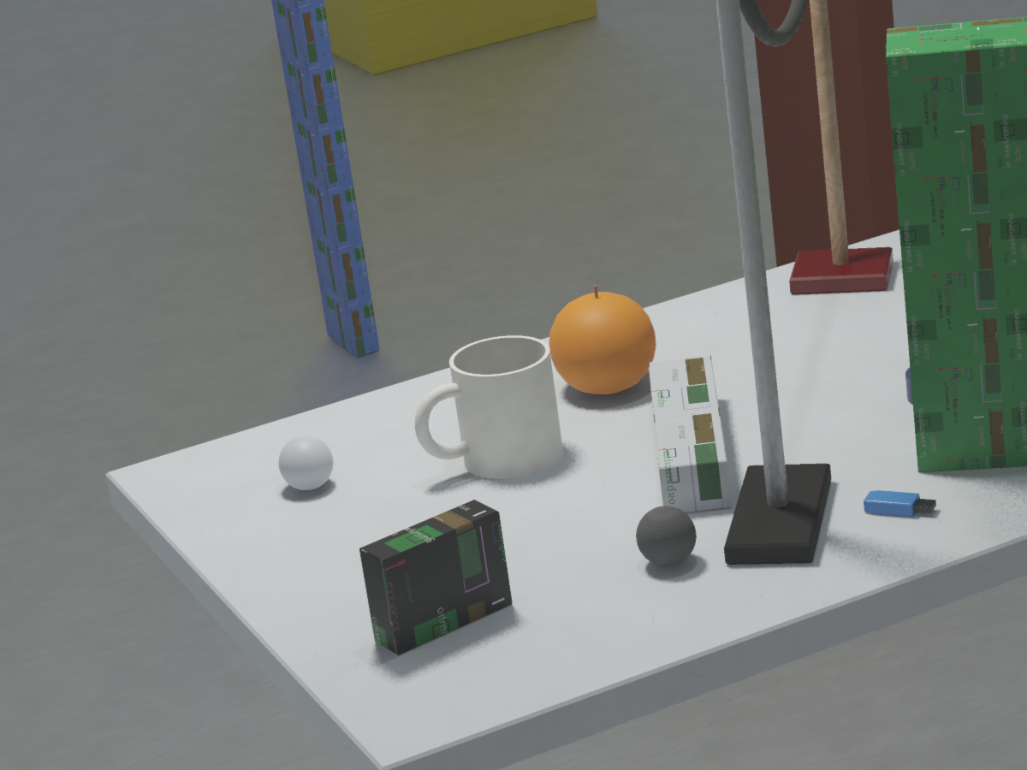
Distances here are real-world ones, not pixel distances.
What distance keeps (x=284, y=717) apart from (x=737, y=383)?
3.298 ft

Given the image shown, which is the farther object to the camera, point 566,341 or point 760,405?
point 566,341

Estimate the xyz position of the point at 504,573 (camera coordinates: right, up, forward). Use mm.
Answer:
(-6, -122, 1768)

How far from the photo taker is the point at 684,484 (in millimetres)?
1861

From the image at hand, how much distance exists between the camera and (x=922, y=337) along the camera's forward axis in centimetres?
183.9

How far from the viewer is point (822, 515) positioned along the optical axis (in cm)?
183.3

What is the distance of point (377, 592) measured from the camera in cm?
172.8

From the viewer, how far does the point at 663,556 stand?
5.846 feet

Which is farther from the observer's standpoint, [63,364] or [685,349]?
[63,364]

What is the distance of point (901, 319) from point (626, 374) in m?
0.24

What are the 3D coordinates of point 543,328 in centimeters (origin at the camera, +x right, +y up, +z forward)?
(4.1, 8.0, 382.4)

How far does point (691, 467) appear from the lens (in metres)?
1.85

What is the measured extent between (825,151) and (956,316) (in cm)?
38.0

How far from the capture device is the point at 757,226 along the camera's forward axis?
5.737 feet

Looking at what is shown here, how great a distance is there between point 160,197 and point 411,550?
9.647 feet

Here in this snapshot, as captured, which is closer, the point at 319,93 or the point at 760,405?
the point at 760,405

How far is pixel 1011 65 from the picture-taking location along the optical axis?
1.75 metres
